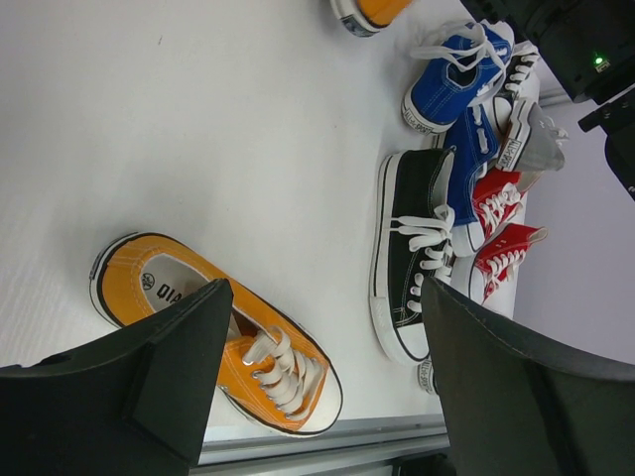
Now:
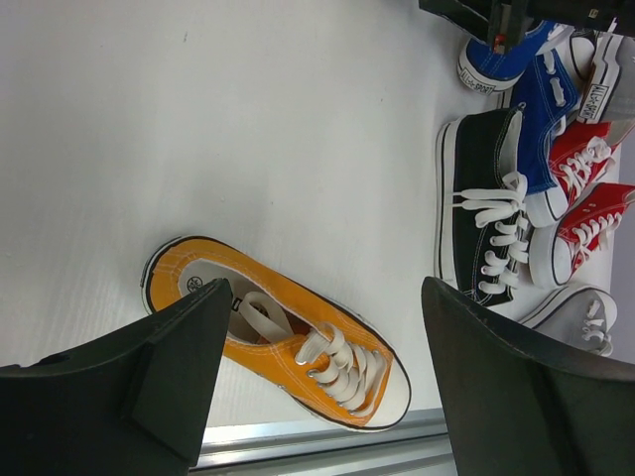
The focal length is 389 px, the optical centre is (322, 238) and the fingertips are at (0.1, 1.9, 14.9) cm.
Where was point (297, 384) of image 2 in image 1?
[240, 385]
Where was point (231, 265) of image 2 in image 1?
[190, 263]
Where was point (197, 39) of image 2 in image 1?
[172, 44]
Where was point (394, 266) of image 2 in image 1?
[334, 280]
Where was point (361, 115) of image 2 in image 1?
[316, 137]
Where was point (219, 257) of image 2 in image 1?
[180, 254]
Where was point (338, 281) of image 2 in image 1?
[281, 289]
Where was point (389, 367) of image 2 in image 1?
[325, 375]
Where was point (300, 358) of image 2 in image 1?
[247, 358]
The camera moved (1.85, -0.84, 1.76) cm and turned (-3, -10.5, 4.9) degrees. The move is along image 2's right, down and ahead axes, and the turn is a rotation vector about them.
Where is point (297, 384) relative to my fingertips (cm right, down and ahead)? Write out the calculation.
In image 1: (240, 385)
Lens distortion: small
Corrected for the turn = (240, 385) rotated by (3, 10.5, -4.9) degrees = (325, 363)
Parallax in x = 325 − 297 = 28 px
Pixels from centre = 325 − 322 = 3 px
Depth = (focal length × move right − pixels from centre × move ahead) ÷ parallax = (389 × 1.85 − 3 × 1.76) ÷ 28 = (719.65 − 5.28) ÷ 28 = 714.37 ÷ 28 = 25.5 cm
Right of the camera = (x − centre x) × depth ÷ focal length = (297 − 322) × 25.5 ÷ 389 = -1.6 cm
Down from the camera = (y − centre y) × depth ÷ focal length = (384 − 238) × 25.5 ÷ 389 = 9.6 cm
From the fingertips = (right, down, depth) − fingertips = (-1.6, 9.6, 25.5) − (0.1, 1.9, 14.9) = (-1.7, 7.7, 10.6) cm
Is that point where the fingertips would close? no
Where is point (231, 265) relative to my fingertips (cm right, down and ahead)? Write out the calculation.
In image 1: (190, 263)
Lens distortion: small
Corrected for the turn = (190, 263) rotated by (3, 10.5, -4.9) degrees = (267, 250)
Parallax in x = 267 − 231 = 36 px
Pixels from centre = 267 − 322 = -55 px
Depth = (focal length × move right − pixels from centre × move ahead) ÷ parallax = (389 × 1.85 − (-55) × 1.76) ÷ 36 = (719.65 − (-96.8)) ÷ 36 = 816.45 ÷ 36 = 22.7 cm
Right of the camera = (x − centre x) × depth ÷ focal length = (231 − 322) × 22.7 ÷ 389 = -5.3 cm
Down from the camera = (y − centre y) × depth ÷ focal length = (265 − 238) × 22.7 ÷ 389 = 1.6 cm
From the fingertips = (right, down, depth) − fingertips = (-5.3, 1.6, 22.7) − (0.1, 1.9, 14.9) = (-5.4, -0.3, 7.8) cm
Is that point where the fingertips would close? no
